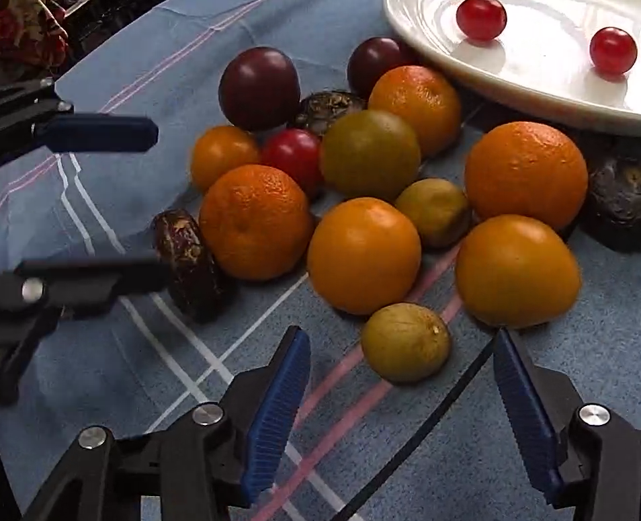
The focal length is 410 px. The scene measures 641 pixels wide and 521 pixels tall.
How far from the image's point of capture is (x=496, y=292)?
0.116 meters

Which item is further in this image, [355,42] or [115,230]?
[355,42]

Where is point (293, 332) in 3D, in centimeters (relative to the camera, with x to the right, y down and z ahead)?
(-0.8, 2.1, 11.9)

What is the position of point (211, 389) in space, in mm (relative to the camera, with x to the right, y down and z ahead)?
(-42, 47, 145)

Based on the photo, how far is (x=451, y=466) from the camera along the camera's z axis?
0.366ft

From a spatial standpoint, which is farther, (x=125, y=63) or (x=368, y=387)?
(x=125, y=63)

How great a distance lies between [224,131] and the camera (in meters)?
0.185

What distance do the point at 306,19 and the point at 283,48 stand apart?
0.042 meters

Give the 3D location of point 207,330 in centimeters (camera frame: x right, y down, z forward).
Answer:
(-4.6, 2.8, 15.9)

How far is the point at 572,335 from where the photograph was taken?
121 millimetres

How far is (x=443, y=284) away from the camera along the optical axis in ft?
0.481

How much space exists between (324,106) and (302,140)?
30 mm

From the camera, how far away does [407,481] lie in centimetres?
11.3

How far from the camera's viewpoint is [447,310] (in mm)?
141

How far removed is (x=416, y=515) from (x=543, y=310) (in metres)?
0.075

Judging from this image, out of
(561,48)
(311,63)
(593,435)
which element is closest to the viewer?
(593,435)

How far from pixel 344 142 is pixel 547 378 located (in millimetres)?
110

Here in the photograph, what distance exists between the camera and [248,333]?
0.154m

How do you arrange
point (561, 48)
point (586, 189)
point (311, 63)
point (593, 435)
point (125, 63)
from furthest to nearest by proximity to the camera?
point (125, 63) → point (311, 63) → point (561, 48) → point (586, 189) → point (593, 435)

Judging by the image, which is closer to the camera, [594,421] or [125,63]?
[594,421]

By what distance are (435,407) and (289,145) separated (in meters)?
0.118

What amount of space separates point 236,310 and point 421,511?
0.099 m

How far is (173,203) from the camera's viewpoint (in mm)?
207
